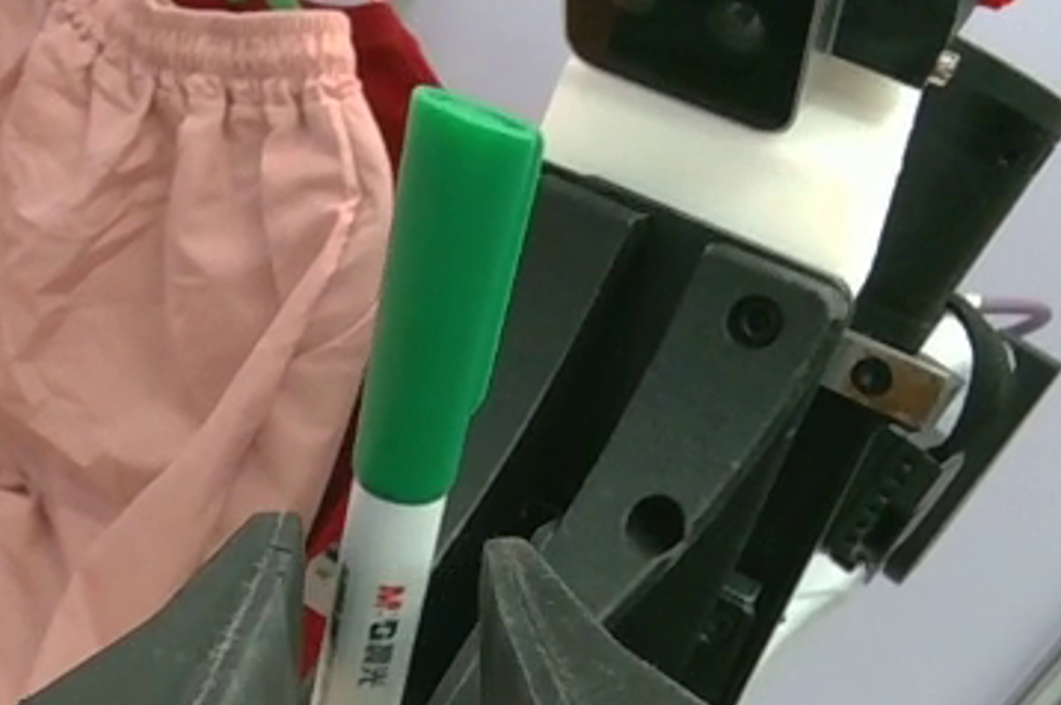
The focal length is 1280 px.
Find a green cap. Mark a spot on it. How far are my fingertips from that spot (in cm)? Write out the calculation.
Where the fingertips would meet: at (386, 557), depth ≈ 14.9 cm
Green cap: at (469, 164), depth ≈ 10.9 cm
Forward = object depth - fingertip depth = 10.9 - 14.9 = -4.0 cm
Right of the fingertips ≈ 0.7 cm
Down from the fingertips ≈ -3.8 cm
Distance = √(forward² + right² + down²) = √((-4.0)² + 0.7² + (-3.8)²) = 5.6 cm
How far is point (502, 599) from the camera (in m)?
0.12
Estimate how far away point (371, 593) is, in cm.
13.9
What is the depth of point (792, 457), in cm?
20.8
